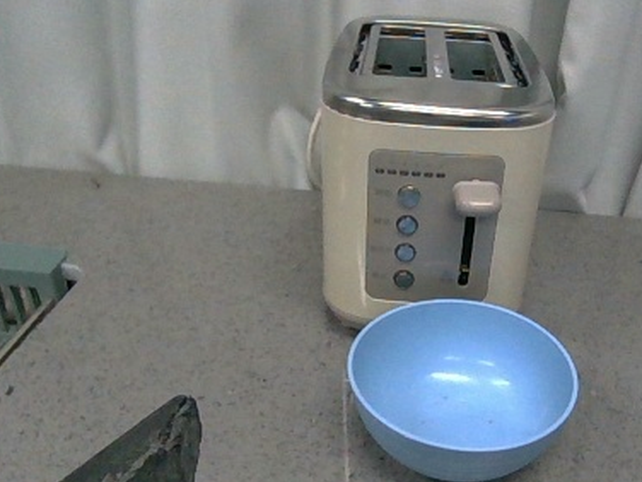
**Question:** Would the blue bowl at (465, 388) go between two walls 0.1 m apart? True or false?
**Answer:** false

